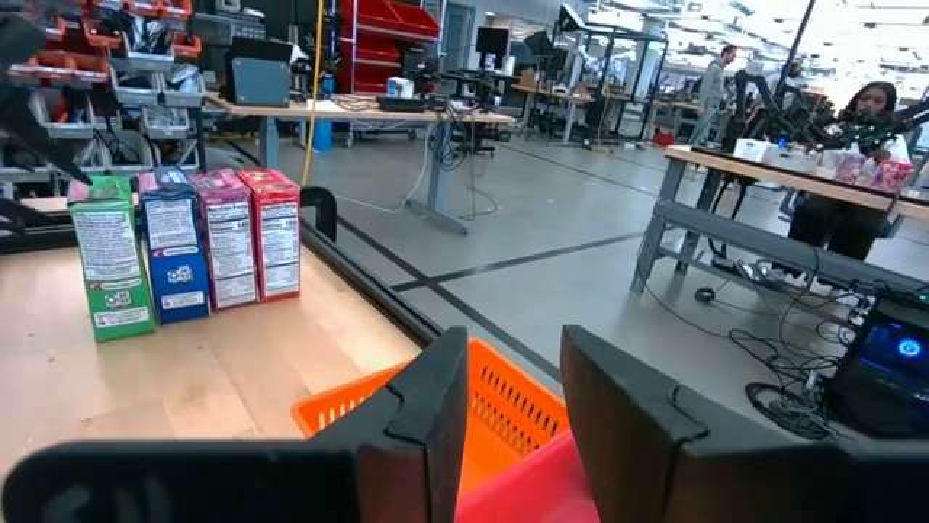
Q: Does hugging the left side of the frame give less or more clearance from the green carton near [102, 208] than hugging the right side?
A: Less
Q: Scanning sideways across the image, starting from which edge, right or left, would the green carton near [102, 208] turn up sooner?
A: Left
